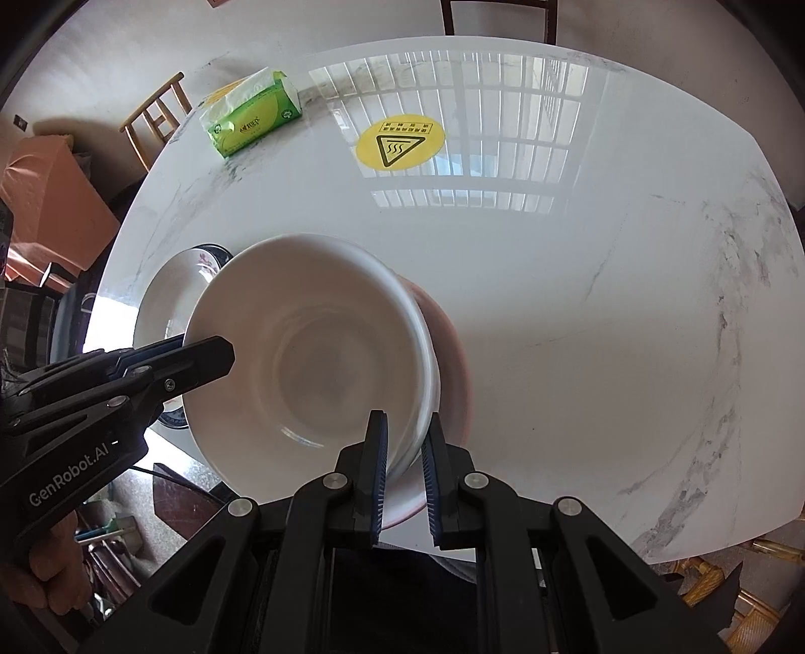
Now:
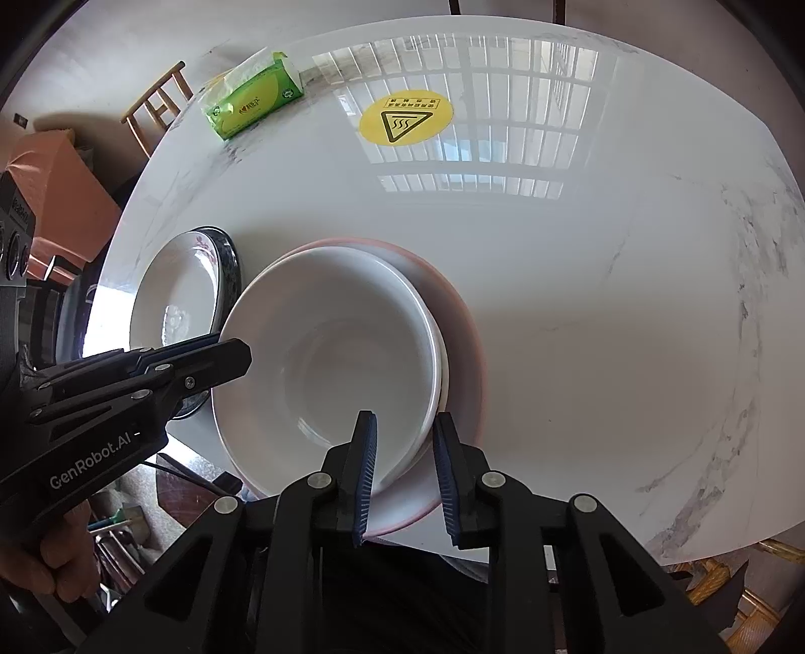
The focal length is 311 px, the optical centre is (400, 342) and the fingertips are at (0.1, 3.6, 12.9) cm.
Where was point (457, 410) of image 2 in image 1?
[446, 412]
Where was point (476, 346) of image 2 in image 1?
[460, 355]
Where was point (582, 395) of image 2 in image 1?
[566, 404]
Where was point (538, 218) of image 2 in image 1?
[527, 231]
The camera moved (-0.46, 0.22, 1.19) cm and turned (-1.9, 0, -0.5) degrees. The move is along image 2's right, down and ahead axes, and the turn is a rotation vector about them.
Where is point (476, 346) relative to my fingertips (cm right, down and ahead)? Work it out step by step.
In image 1: (460, 355)
Lens distortion: too large to triangulate
Depth by eye ≈ 12.3 cm
Right of the camera = (x − centre x) × depth / focal length = (476 − 400) × 12.3 / 311 = 3.0 cm
Down from the camera = (y − centre y) × depth / focal length = (346 − 342) × 12.3 / 311 = 0.2 cm
From the fingertips = (right, down, depth) − fingertips = (3.0, 0.2, 12.3) − (0.1, 3.6, 12.9) = (2.9, -3.4, -0.6) cm
Between the fingers? no
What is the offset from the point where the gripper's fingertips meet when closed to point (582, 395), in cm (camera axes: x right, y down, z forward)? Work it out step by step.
In image 1: (566, 404)
Lens distortion: too large to triangulate
Depth by eye ≈ 18.4 cm
Right of the camera ≈ 12.4 cm
Down from the camera ≈ 3.7 cm
From the fingertips = (right, down, depth) − fingertips = (12.4, 3.7, 18.4) − (0.1, 3.6, 12.9) = (12.3, 0.1, 5.5) cm
Between the fingers? no
